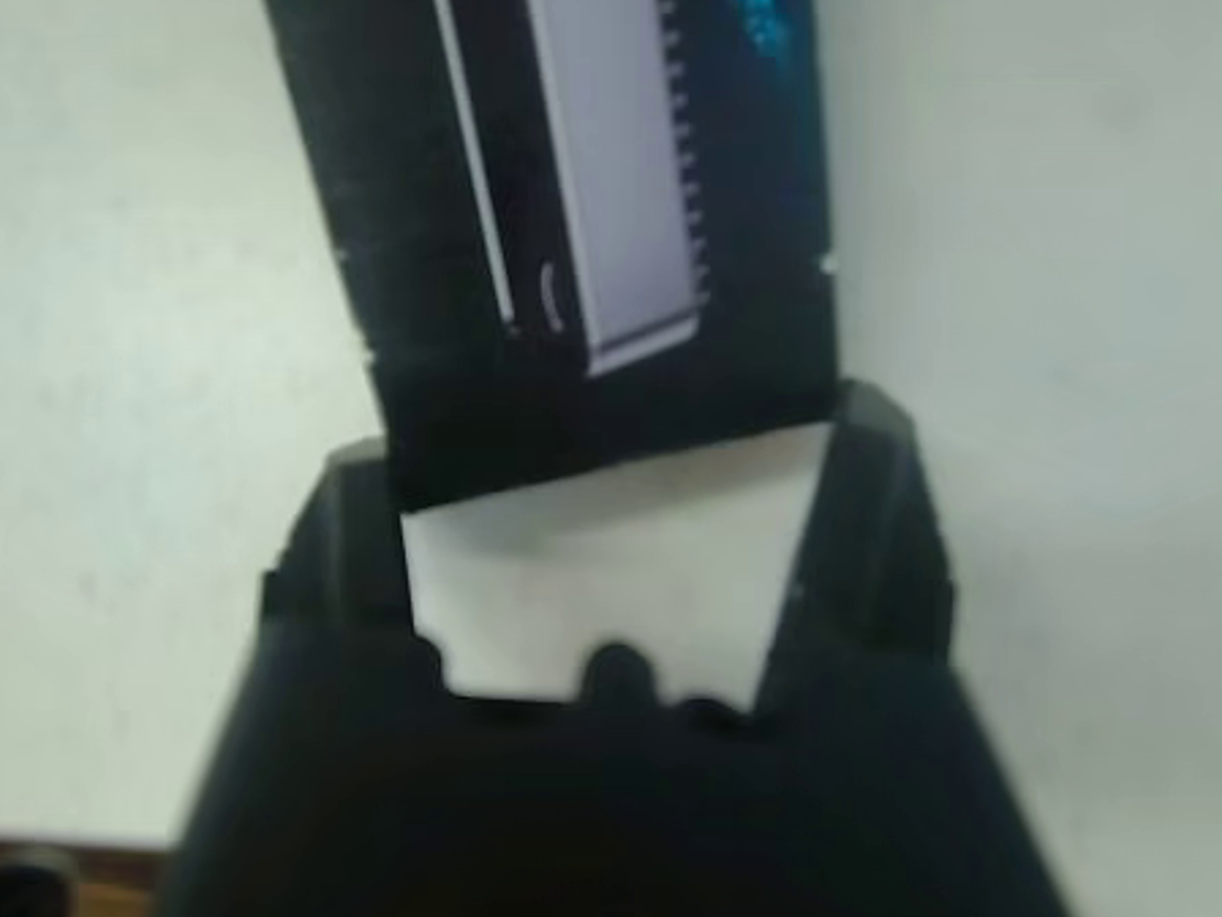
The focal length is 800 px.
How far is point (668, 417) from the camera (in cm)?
10.1
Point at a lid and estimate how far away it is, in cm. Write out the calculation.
Pixel: (589, 142)
Edge pixels: (316, 177), (815, 65)
Span in pixels = √((815 - 316)² + (177 - 65)²) = 511 px
Real span ≈ 5.9 cm
Distance = focal length · real span / span in pixels = 800 · 5.9 / 511 = 9.2 cm
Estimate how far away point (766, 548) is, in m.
0.123
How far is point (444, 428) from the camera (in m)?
0.101
